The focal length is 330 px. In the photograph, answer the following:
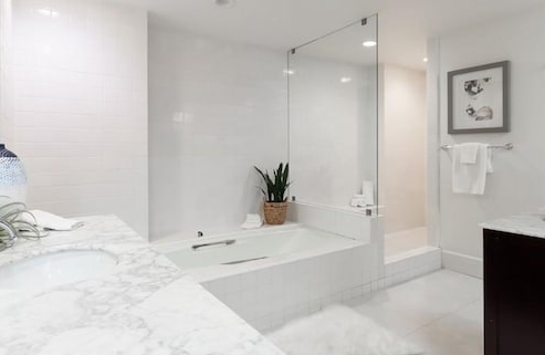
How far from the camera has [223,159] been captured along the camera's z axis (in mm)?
3519

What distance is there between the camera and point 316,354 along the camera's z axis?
193 cm

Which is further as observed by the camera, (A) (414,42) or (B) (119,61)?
(A) (414,42)

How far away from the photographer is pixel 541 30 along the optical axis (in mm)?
2405

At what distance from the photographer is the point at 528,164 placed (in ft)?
8.36

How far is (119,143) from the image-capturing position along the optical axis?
2684 mm

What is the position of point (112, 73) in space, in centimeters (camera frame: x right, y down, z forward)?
(-121, -80, 262)

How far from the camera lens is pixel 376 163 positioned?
3.03 m

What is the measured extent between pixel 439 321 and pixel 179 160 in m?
2.55

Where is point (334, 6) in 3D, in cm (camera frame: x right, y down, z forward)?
(49, -135, 253)

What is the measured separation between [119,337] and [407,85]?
4.45 m

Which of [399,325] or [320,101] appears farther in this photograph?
[320,101]

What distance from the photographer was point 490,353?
1.44 m

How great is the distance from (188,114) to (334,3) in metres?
1.69

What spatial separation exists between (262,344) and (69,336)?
349mm

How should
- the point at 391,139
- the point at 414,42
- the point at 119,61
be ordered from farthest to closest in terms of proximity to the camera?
the point at 391,139 > the point at 414,42 > the point at 119,61

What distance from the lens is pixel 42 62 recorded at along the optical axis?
7.92ft

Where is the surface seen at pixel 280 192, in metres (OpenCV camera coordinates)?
(0.09, 0.16, 3.56)

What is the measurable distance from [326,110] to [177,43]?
167cm

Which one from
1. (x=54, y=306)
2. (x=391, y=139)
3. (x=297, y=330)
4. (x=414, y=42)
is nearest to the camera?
(x=54, y=306)

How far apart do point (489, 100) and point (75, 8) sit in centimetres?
337

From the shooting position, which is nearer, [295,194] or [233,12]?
[233,12]

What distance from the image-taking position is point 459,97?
2967 mm
